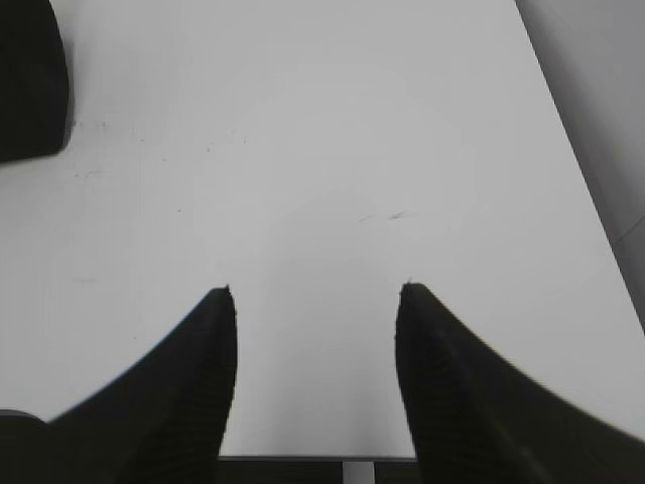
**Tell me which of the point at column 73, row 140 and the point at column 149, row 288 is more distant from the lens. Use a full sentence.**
From the camera's viewpoint, the farther of the point at column 73, row 140 and the point at column 149, row 288 is the point at column 73, row 140.

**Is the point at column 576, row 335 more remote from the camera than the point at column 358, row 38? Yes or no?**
no

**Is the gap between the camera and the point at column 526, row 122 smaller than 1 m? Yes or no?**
yes

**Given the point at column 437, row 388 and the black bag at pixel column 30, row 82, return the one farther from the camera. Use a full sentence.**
Of the point at column 437, row 388 and the black bag at pixel column 30, row 82, the one farther from the camera is the black bag at pixel column 30, row 82.

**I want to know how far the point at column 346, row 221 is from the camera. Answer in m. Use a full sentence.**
Relative to the camera, the point at column 346, row 221 sits at a depth of 0.40 m.

